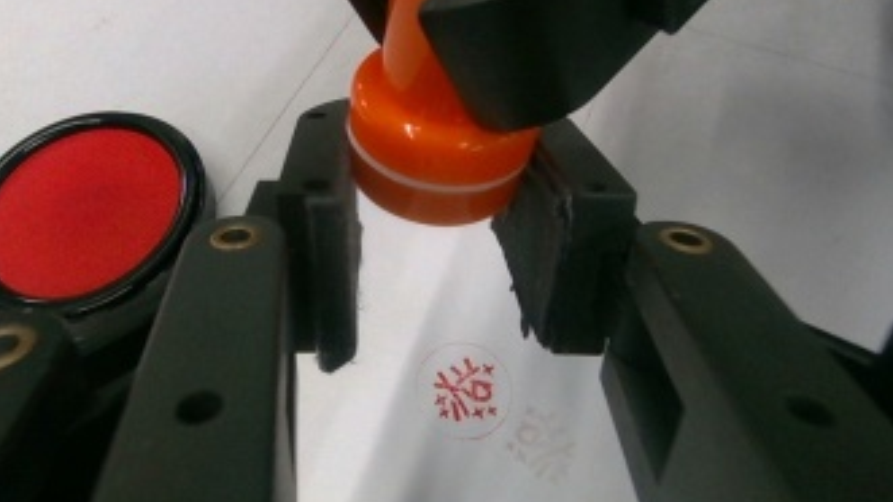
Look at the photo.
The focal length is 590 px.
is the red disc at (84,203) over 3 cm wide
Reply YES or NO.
YES

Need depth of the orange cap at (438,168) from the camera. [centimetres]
It's about 7.9 cm away.

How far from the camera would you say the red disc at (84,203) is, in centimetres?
That's 16.5 cm.

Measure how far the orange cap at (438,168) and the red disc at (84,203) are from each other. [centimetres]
Around 12.7 cm, point to point.

